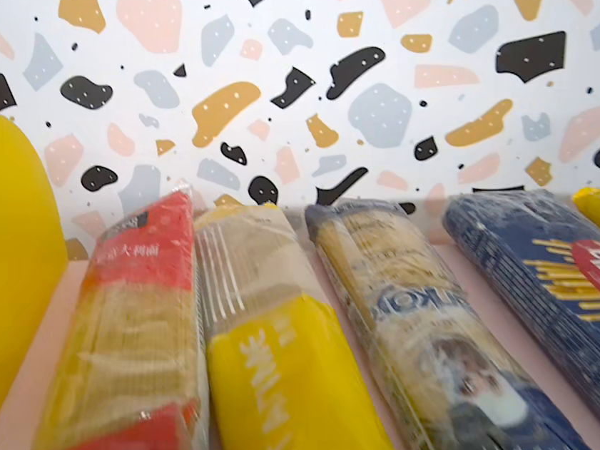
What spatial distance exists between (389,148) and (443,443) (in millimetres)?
334

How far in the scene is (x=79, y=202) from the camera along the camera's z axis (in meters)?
0.47

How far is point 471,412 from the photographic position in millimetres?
214

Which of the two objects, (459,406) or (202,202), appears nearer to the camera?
(459,406)

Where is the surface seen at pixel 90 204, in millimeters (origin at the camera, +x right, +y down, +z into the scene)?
(-223, -21, 478)

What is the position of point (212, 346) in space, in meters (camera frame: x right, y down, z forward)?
(-0.047, 0.061, 0.247)

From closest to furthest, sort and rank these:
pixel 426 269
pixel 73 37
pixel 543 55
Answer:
pixel 426 269, pixel 73 37, pixel 543 55

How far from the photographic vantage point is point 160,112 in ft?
1.49

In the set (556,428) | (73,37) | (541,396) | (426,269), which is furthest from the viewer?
(73,37)

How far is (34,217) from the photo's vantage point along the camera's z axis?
0.29 m

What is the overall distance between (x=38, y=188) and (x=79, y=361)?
143mm

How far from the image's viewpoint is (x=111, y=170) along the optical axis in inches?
18.42

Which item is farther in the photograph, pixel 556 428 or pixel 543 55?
pixel 543 55

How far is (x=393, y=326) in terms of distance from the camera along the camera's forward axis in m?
0.27

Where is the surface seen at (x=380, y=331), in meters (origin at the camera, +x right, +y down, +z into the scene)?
(0.040, 0.055, 0.269)

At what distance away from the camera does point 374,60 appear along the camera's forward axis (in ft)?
1.54

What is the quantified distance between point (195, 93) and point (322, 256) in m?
0.20

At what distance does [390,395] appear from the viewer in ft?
0.81

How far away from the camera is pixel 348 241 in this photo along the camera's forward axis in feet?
1.10

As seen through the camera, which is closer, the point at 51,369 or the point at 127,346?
the point at 127,346

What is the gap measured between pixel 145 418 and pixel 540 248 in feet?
0.82

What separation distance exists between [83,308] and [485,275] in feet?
0.85

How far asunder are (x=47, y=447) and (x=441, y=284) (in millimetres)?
223
